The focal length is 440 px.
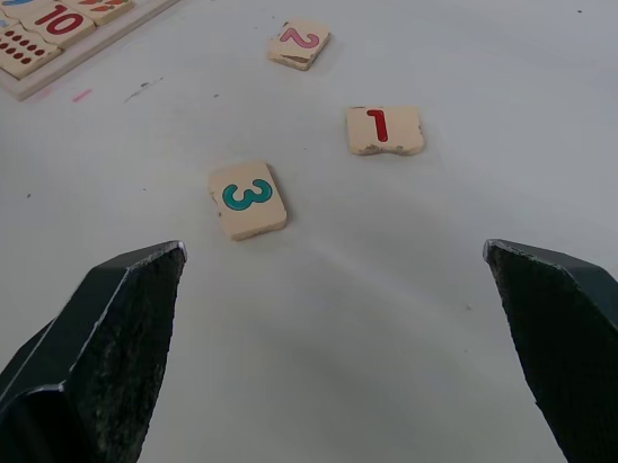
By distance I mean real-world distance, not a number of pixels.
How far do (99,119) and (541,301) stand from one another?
205 mm

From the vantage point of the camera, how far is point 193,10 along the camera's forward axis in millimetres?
260

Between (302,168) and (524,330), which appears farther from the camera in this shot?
(302,168)

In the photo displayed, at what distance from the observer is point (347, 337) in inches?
6.19

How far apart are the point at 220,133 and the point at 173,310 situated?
0.132 metres

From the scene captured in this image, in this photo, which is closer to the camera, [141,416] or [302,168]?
[141,416]

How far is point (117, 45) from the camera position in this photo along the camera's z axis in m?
0.240

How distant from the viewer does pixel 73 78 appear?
0.225 meters

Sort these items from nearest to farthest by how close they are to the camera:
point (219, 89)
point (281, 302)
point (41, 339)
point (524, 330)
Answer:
point (41, 339)
point (524, 330)
point (281, 302)
point (219, 89)

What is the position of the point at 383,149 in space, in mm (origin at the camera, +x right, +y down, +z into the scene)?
(34, -38, 205)

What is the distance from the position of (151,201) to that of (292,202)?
60 mm

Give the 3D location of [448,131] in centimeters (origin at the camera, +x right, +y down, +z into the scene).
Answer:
(6.8, -4.9, 21.6)

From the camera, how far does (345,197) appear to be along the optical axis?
193 millimetres

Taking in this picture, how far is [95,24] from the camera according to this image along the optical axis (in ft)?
0.809

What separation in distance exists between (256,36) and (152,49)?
0.059 m

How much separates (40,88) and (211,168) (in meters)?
0.108

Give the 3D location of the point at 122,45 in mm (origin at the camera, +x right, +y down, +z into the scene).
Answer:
(-105, -104, 241)

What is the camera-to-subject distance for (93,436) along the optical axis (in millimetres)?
58

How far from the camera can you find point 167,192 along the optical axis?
190mm

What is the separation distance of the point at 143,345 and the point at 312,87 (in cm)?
18.4

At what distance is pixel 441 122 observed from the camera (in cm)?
21.9

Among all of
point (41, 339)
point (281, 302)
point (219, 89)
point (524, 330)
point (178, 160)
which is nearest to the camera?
point (41, 339)
